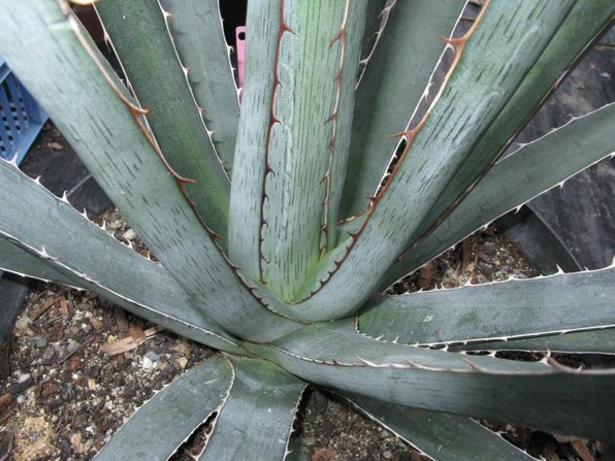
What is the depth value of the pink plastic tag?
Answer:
Roughly 97.5 cm.
